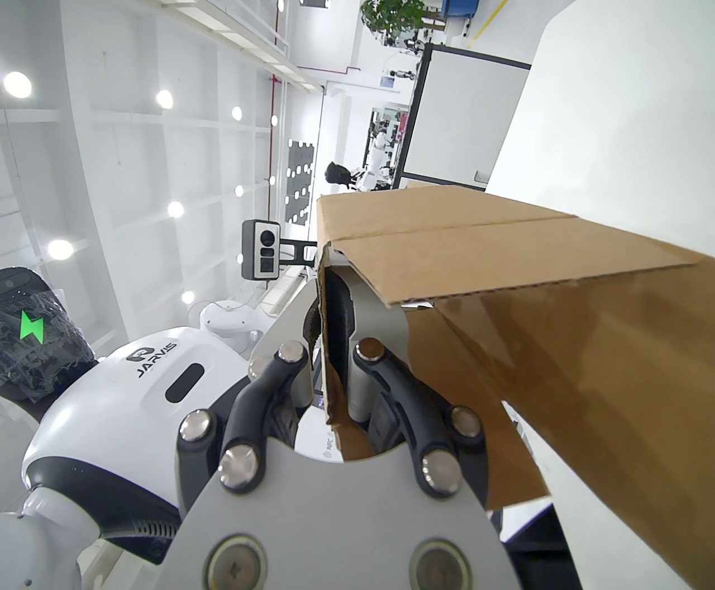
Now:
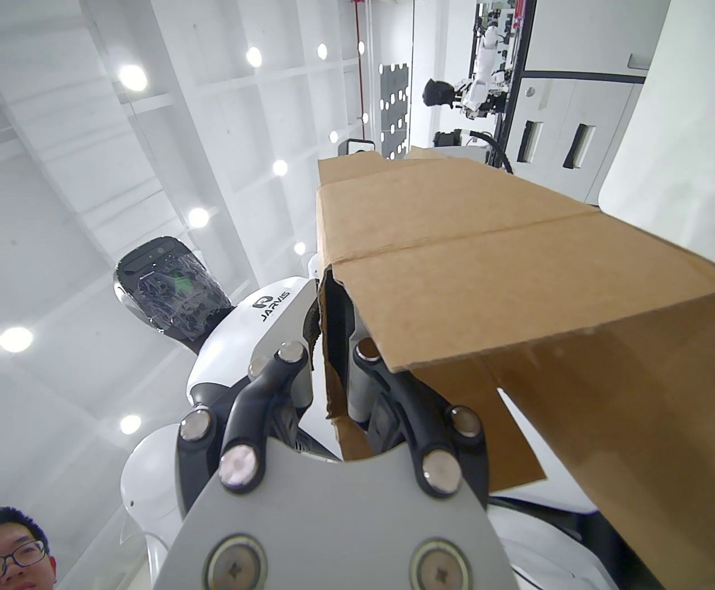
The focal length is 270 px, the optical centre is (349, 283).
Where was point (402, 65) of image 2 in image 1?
[309, 144]
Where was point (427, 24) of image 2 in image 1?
[335, 116]
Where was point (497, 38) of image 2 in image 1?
[385, 142]
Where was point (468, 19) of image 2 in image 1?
[364, 122]
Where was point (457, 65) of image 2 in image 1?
[353, 155]
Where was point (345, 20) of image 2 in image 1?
[262, 93]
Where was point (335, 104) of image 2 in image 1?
[245, 161]
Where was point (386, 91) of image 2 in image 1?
[293, 162]
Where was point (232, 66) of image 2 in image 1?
[139, 102]
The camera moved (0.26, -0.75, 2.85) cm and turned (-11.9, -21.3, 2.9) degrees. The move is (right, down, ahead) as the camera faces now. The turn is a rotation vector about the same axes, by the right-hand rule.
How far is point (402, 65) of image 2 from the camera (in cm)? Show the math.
Match in image 1: (309, 144)
Lens distortion: too large to triangulate
Estimated depth ~ 678.5 cm
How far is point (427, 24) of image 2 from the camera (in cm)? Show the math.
Match in image 1: (335, 116)
Lens distortion: too large to triangulate
Estimated depth ~ 606.9 cm
